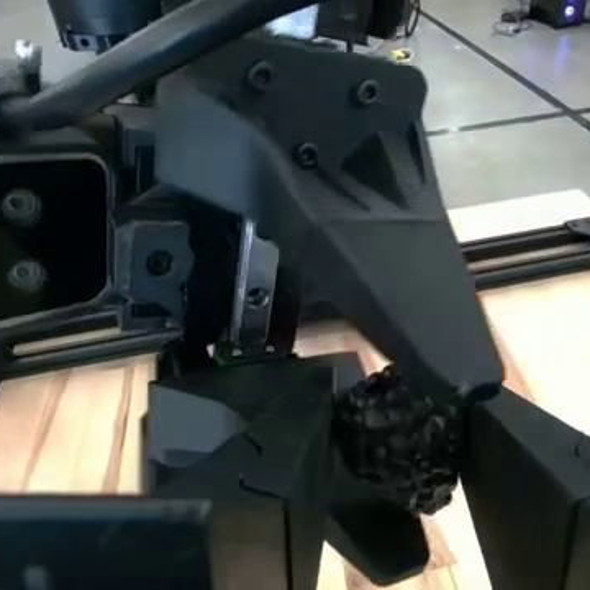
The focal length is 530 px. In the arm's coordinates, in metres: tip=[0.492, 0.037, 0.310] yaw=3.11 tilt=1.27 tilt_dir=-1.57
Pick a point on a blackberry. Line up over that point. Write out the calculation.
Blackberry: pixel (394, 441)
Going straight down, the gripper lands at: (396, 388)
Error right in the picture ≈ -0.002 m
Error up in the picture ≈ -0.022 m
Picture right, in the arm's axes = (cos(yaw), sin(yaw)) = (cos(3.11), sin(3.11)) = (-1.000, 0.032)
Picture up, in the arm's axes = (-sin(yaw), cos(yaw)) = (-0.032, -1.000)
Move = error right * picture right + error up * picture up = -0.002 * (-1.000, 0.032) + (-0.022) * (-0.032, -1.000) = (0.003, 0.022) m
Target = tip + move = (0.492, 0.037) + (0.003, 0.022) = (0.495, 0.059) m
Distance to move = sqrt(0.003^2 + 0.022^2) = 0.022 m
Lined up before the move (within 0.02 m)? 0.022 >= 0.02, so no
